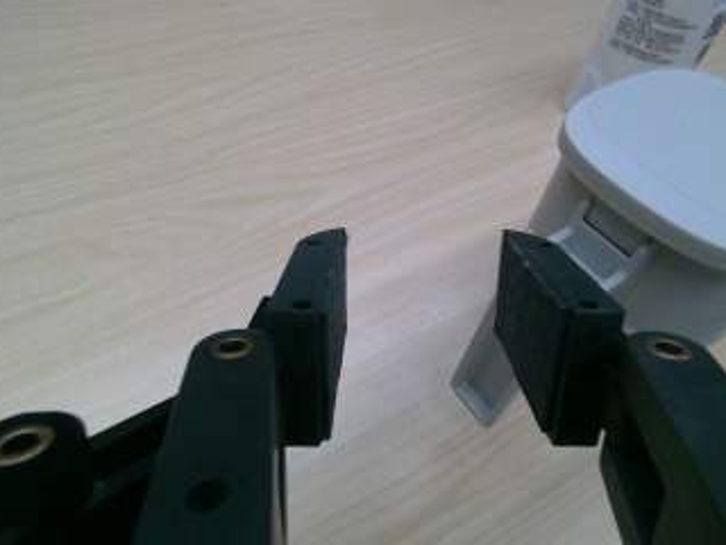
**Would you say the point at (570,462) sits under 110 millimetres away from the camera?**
Nope.

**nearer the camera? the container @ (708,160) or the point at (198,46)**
The container @ (708,160), by the look of it.

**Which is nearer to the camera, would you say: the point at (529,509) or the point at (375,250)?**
The point at (529,509) is the nearer one.

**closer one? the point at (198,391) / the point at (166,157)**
I'd say the point at (198,391).

